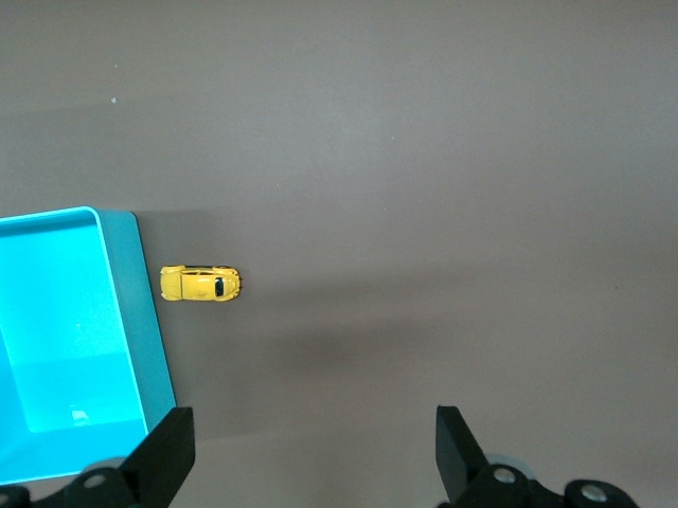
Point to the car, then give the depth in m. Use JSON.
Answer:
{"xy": [200, 283], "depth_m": 0.537}

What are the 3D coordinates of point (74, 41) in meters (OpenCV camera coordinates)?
(-0.340, -0.276, 0.518)

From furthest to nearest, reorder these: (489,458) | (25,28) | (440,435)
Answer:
(489,458) → (25,28) → (440,435)

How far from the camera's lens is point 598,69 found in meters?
0.525

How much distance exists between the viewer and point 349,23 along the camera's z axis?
0.515 metres

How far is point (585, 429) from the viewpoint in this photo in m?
0.608

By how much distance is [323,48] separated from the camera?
52.0 centimetres

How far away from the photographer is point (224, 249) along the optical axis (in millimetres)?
564

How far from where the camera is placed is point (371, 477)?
2.035ft

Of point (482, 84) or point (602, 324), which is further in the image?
point (602, 324)

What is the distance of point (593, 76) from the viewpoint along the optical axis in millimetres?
526

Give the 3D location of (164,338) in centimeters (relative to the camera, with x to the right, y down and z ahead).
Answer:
(-25.4, 11.4, 58.4)

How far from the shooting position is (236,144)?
54.0 cm

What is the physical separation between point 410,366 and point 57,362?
508 mm

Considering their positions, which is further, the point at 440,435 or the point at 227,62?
the point at 227,62

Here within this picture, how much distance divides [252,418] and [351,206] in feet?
1.122

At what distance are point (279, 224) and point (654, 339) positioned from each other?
55.9cm

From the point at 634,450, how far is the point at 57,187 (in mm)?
912
